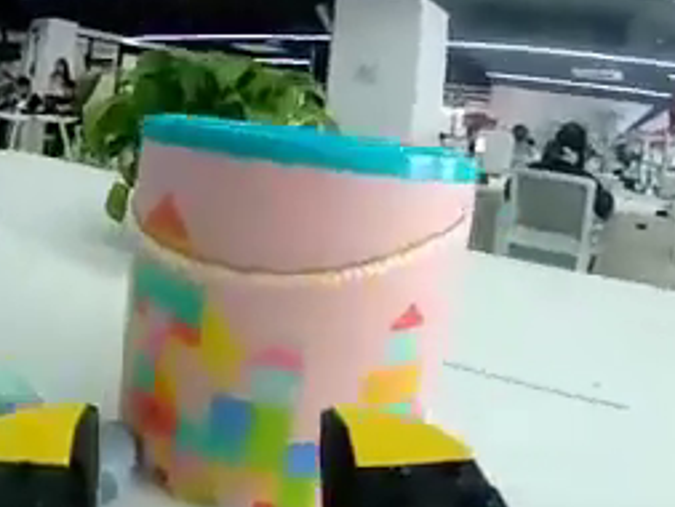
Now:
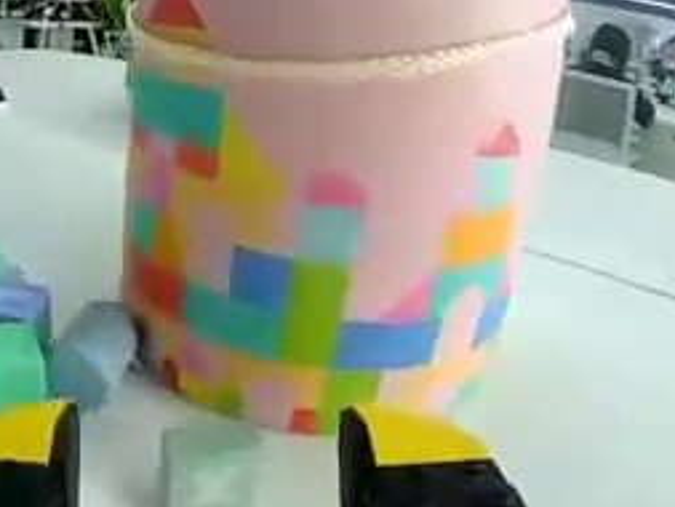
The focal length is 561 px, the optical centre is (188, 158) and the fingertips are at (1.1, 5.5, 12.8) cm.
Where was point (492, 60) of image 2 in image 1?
[400, 266]
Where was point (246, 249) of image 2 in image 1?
[220, 395]
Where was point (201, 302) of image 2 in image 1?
[188, 430]
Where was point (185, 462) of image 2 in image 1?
out of view
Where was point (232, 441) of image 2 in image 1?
out of view
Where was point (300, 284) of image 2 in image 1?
[257, 419]
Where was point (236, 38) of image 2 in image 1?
[213, 250]
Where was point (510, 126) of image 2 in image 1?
[415, 307]
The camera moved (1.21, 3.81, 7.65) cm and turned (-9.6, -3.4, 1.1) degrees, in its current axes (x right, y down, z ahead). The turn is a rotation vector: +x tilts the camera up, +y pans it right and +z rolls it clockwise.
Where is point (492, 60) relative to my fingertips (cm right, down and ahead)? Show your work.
Same point in image 1: (400, 266)
Lens distortion: too large to triangulate
Depth ≈ 15.8 cm
Right of the camera ≈ 9.7 cm
Down from the camera ≈ -3.1 cm
From the fingertips = (right, down, depth) - fingertips = (9.7, -3.1, 15.8) - (1.1, 5.5, 12.8) = (8.6, -8.6, 3.0) cm
If I closed now, would that point be between the fingertips? no
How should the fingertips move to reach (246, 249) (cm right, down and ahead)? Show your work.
Same point in image 1: (220, 395)
Lens distortion: too large to triangulate
Depth ≈ 19.0 cm
Right of the camera = (x - centre x) × depth / focal length = (246 - 188) × 19.0 / 561 = 2.0 cm
Down from the camera = (y - centre y) × depth / focal length = (249 - 158) × 19.0 / 561 = 3.1 cm
From the fingertips = (right, down, depth) - fingertips = (2.0, 3.1, 19.0) - (1.1, 5.5, 12.8) = (0.9, -2.4, 6.2) cm
If I closed now, would that point be between the fingertips? no
